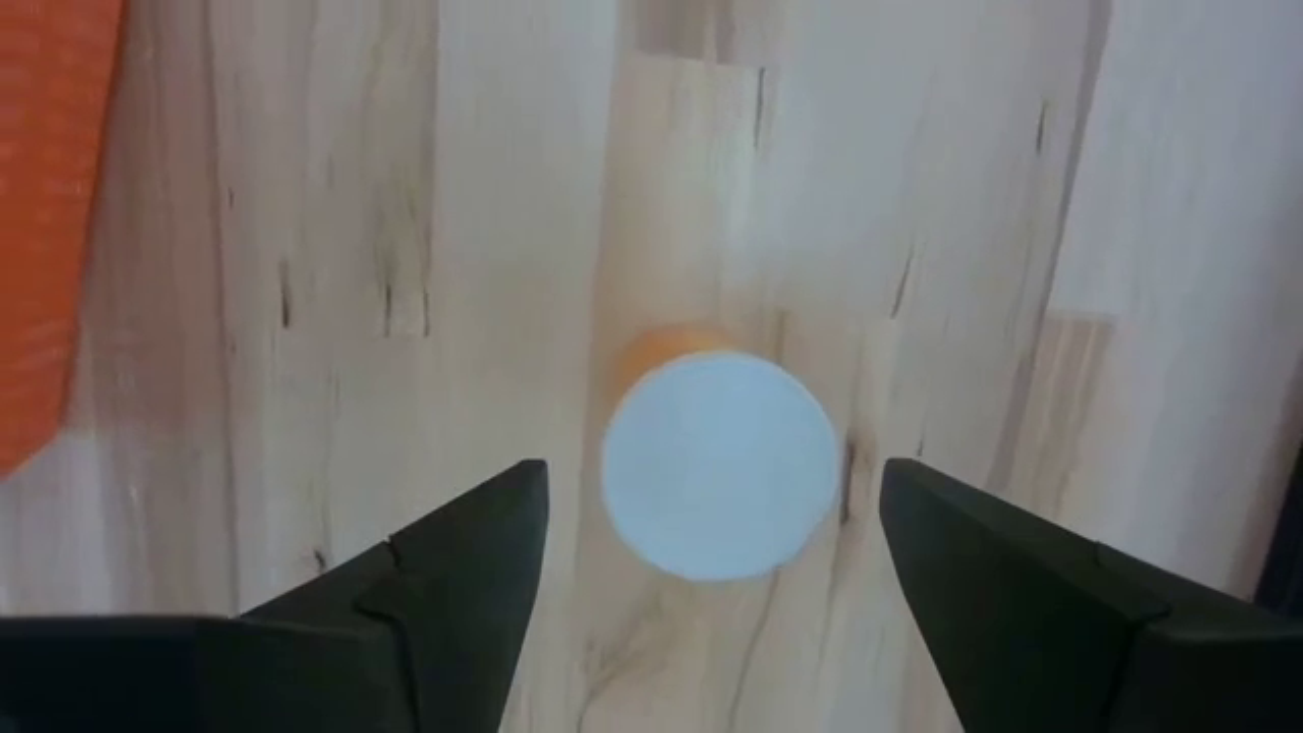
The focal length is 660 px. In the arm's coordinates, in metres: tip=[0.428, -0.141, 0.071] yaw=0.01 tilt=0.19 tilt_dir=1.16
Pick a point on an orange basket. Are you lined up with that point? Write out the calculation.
Orange basket: at (37, 115)
Spot straight below the gripper: (704, 457)
Gap right in the picture ~ -0.132 m
Gap up in the picture ~ 0.065 m
Picture right, in the arm's axes = (cos(yaw), sin(yaw)) = (cos(0.01), sin(0.01)) = (1.000, 0.010)
Picture up, in the arm's axes = (-sin(yaw), cos(yaw)) = (-0.010, 1.000)
Move = gap right * picture right + gap up * picture up = -0.132 * (1.000, 0.010) + 0.065 * (-0.010, 1.000) = (-0.133, 0.064) m
Goal = tip + move = (0.428, -0.141) + (-0.133, 0.064) = (0.295, -0.077) m
Length of the move = sqrt((-0.133)**2 + 0.064**2) = 0.148 m
Lined up (within 0.02 m)? 0.148 >= 0.02, so no
